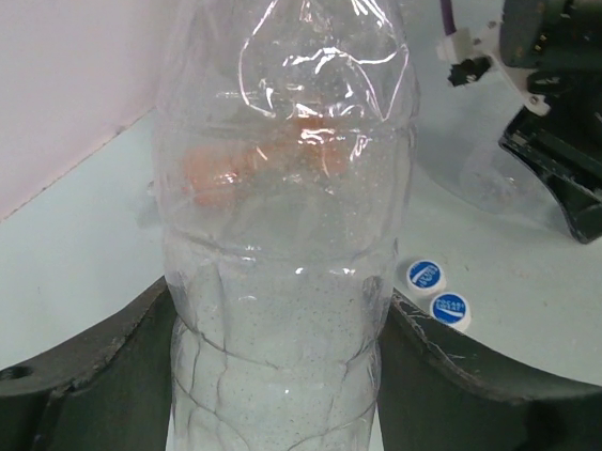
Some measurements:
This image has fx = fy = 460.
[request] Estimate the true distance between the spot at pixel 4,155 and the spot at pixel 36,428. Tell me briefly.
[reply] Just about 67.7 cm.
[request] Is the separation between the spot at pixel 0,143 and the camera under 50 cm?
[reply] Nope
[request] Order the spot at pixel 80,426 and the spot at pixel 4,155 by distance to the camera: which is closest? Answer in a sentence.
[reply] The nearer one is the spot at pixel 80,426.
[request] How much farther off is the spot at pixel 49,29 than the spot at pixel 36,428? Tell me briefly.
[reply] 50.4 cm.
